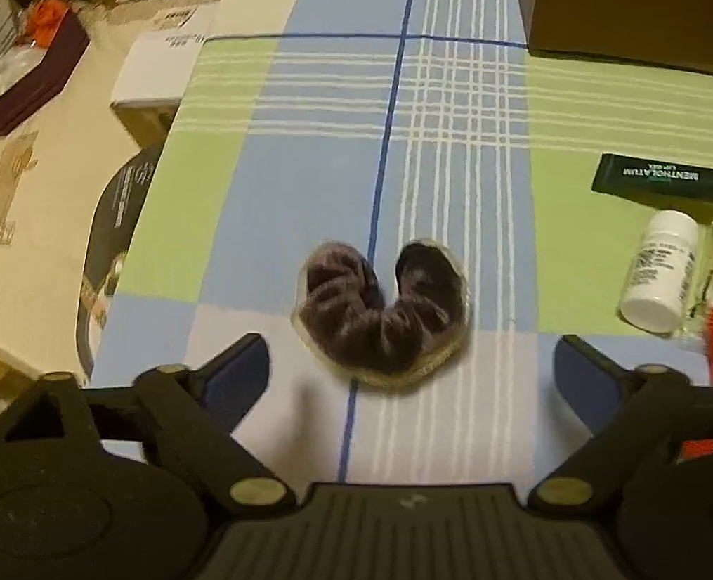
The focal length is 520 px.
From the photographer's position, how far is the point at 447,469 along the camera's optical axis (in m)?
0.191

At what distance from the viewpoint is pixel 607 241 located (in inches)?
8.65

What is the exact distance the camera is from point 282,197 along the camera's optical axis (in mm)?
249

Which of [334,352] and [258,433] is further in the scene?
[258,433]

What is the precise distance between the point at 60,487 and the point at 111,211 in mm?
359

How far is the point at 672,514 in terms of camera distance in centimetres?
5.3

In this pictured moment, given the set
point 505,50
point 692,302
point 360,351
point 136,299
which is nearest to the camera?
point 360,351

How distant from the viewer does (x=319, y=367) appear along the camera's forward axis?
213mm

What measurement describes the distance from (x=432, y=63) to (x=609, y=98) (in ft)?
0.337

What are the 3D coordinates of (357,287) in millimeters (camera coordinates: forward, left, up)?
(185, 0, 1)

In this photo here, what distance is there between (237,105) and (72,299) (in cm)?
40.5

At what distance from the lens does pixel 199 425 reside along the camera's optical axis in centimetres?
8.5

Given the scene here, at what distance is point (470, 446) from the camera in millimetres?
193

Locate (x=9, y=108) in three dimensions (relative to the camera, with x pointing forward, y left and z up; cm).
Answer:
(67.1, 56.8, 26.2)

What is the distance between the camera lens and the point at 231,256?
0.785 feet

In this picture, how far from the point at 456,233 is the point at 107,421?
6.86 inches

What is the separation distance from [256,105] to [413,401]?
0.179 metres

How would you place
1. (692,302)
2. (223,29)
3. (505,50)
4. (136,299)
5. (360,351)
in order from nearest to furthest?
1. (360,351)
2. (692,302)
3. (136,299)
4. (505,50)
5. (223,29)

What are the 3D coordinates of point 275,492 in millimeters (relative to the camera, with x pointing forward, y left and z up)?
(67, 11, -28)

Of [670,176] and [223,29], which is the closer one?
[670,176]

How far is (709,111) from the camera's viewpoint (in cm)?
24.1

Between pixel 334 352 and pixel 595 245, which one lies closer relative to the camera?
pixel 334 352

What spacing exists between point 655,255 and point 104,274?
351mm
